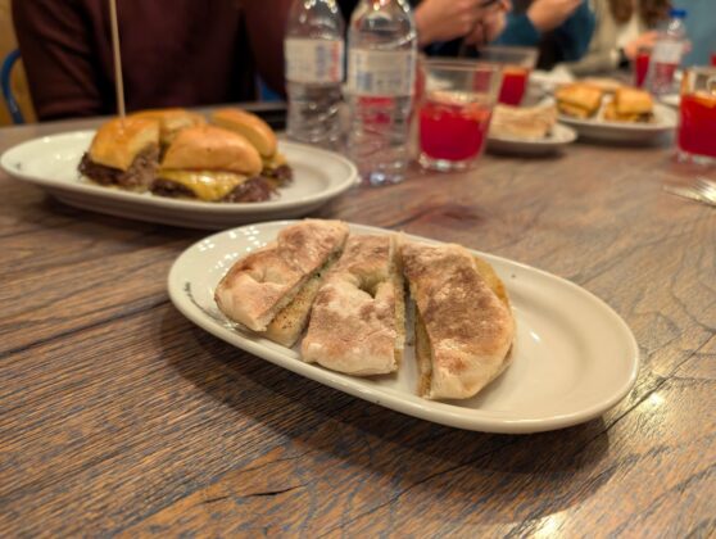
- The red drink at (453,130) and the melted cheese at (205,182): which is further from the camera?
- The red drink.
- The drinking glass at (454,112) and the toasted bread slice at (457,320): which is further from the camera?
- The drinking glass.
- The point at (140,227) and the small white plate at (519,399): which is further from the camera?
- The point at (140,227).
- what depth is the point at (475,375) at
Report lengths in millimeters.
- 462 millimeters.
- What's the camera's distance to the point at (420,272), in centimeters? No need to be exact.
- 52 centimeters.
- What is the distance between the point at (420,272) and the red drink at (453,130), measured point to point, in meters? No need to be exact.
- 0.32 meters.
